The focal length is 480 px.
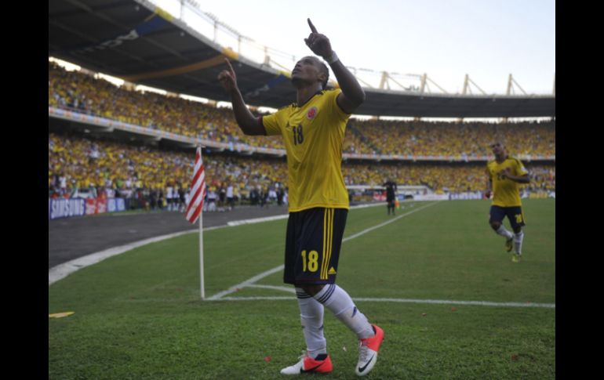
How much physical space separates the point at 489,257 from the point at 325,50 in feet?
24.2

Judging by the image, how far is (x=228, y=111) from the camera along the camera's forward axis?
5031cm

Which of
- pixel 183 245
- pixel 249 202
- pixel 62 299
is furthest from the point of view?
pixel 249 202

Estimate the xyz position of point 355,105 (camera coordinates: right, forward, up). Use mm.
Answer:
(341, 3074, 538)

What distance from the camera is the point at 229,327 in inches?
178

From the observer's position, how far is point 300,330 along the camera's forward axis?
174 inches

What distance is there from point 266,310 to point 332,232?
225 cm

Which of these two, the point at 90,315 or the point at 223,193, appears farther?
the point at 223,193

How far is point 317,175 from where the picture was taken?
3.35 meters

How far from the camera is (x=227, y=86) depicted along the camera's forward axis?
4012 millimetres

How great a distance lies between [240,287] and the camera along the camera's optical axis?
6.61 metres

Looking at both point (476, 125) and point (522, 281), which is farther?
point (476, 125)

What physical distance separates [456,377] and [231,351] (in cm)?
170

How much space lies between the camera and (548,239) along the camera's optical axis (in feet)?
40.0

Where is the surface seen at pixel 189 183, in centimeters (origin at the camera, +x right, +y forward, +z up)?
(-924, 3972, 52)

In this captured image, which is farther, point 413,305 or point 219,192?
point 219,192

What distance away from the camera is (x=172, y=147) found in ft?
145

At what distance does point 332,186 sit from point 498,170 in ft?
22.4

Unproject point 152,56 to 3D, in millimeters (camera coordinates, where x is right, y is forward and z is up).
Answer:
(-10725, 34719, 9627)

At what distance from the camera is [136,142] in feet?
131

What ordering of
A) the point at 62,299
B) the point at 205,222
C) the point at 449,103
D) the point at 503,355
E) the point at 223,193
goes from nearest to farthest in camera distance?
1. the point at 503,355
2. the point at 62,299
3. the point at 205,222
4. the point at 223,193
5. the point at 449,103

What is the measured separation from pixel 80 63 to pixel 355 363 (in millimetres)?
37874

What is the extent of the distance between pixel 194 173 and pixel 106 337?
9.06 feet
